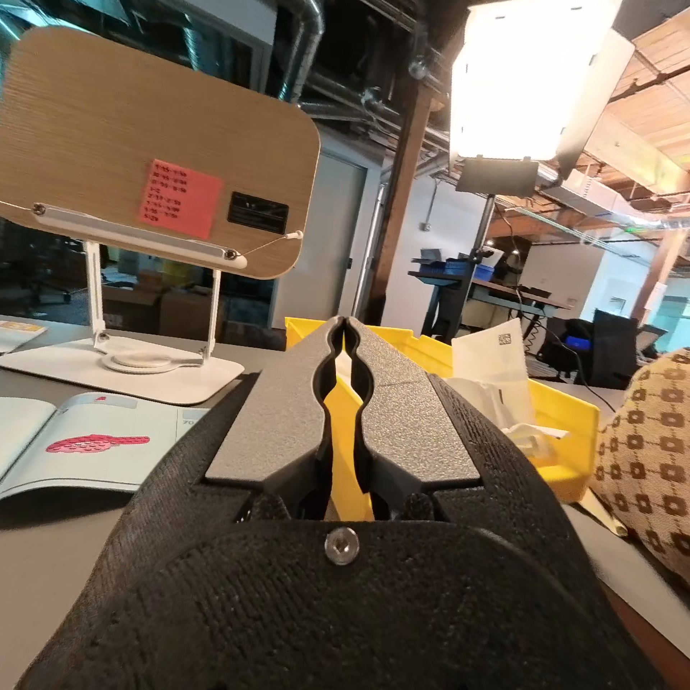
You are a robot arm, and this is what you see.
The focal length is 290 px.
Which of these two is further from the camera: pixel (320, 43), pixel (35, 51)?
pixel (320, 43)

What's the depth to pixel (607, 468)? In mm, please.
279 mm

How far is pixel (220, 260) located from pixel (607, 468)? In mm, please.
458 mm

